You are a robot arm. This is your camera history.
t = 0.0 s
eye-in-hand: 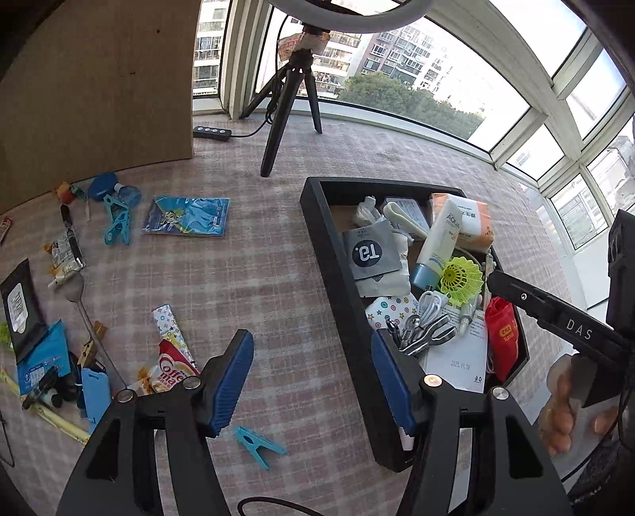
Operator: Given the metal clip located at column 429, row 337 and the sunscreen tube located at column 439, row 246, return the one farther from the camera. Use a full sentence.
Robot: Of the metal clip located at column 429, row 337 and the sunscreen tube located at column 439, row 246, the more distant from the viewpoint is the sunscreen tube.
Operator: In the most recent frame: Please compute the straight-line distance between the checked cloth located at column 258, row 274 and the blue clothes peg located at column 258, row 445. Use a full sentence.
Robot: Taking depth into account, the checked cloth located at column 258, row 274 and the blue clothes peg located at column 258, row 445 are 18.3 centimeters apart.
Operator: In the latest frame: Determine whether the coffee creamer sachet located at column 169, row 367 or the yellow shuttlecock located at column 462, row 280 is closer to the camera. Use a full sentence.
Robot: Of the coffee creamer sachet located at column 169, row 367 and the yellow shuttlecock located at column 462, row 280, the shallower in depth is the coffee creamer sachet.
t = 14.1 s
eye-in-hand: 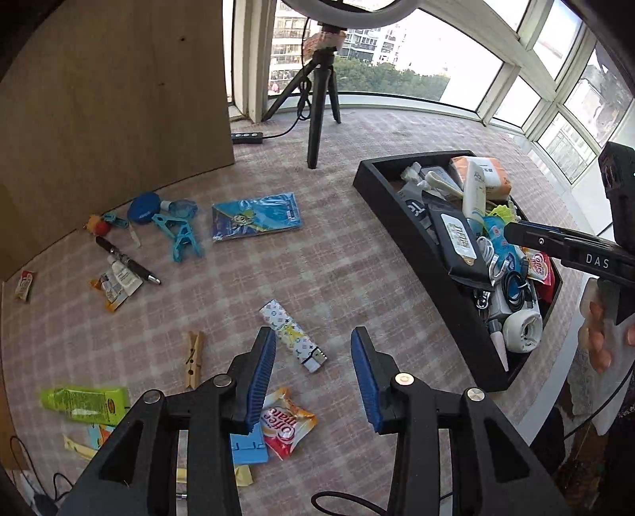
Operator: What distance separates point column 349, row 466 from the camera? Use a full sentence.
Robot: Point column 349, row 466 has a depth from the camera of 18.4 centimeters.
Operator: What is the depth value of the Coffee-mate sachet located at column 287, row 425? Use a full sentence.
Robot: The camera sees the Coffee-mate sachet located at column 287, row 425 at a depth of 19.3 centimeters.
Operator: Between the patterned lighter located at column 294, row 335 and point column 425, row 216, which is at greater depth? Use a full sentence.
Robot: Between the patterned lighter located at column 294, row 335 and point column 425, row 216, the greater distance from the camera belongs to point column 425, row 216.
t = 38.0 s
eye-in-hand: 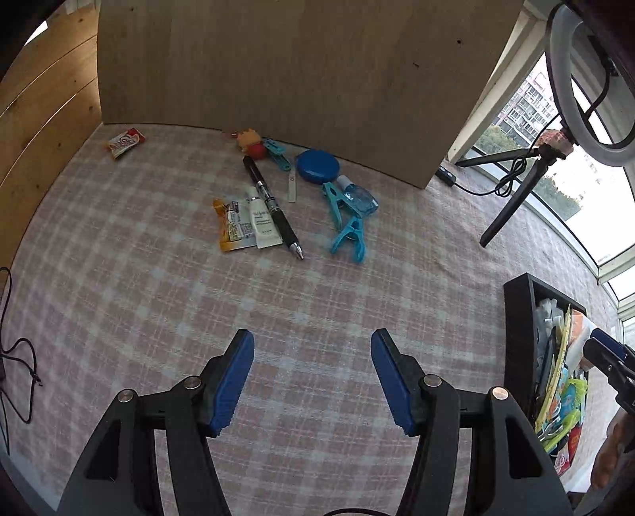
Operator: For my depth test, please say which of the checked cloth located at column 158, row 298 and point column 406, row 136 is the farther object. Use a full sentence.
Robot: Comparing how far the checked cloth located at column 158, row 298 and point column 406, row 136 are from the camera, the farther is point column 406, row 136.
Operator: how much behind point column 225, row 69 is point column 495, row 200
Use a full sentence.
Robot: Depth-wise, point column 495, row 200 exceeds point column 225, row 69 by 14.7 centimeters.
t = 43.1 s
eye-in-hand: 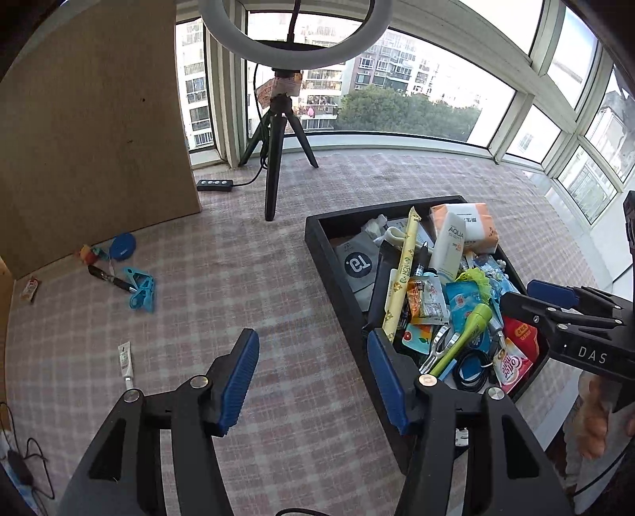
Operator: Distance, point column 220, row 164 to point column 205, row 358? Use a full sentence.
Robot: From point column 220, row 164 to point column 205, row 358 it is 37.5 centimeters.
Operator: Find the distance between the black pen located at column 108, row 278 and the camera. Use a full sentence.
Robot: The range from the camera to the black pen located at column 108, row 278 is 28.1 centimeters.
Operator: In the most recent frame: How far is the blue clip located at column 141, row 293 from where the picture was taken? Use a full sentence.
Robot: The z-distance from the camera to the blue clip located at column 141, row 293 is 27.3 centimeters.
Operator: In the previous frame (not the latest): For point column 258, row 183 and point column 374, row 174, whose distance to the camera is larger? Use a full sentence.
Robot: Of point column 258, row 183 and point column 374, row 174, the more distant from the viewpoint is point column 374, row 174.
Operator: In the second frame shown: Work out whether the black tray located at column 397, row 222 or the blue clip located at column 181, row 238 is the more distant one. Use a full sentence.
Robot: Comparing how far the black tray located at column 397, row 222 and the blue clip located at column 181, row 238 are from the camera, the farther is the black tray.
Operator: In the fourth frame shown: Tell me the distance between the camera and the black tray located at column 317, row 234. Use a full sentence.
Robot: The distance between the camera and the black tray located at column 317, row 234 comes out to 30.6 centimeters.
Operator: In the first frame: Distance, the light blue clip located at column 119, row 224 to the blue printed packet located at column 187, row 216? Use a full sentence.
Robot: The distance separating the light blue clip located at column 119, row 224 and the blue printed packet located at column 187, row 216 is roughly 9.5 centimeters.
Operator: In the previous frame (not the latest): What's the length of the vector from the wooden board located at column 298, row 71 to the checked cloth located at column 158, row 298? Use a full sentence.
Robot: The distance of the wooden board located at column 298, row 71 from the checked cloth located at column 158, row 298 is about 27.3 centimeters.
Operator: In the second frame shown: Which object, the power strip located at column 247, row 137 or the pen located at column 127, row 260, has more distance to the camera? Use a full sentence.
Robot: Of the two, the power strip located at column 247, row 137 and the pen located at column 127, row 260, the farther is the power strip.
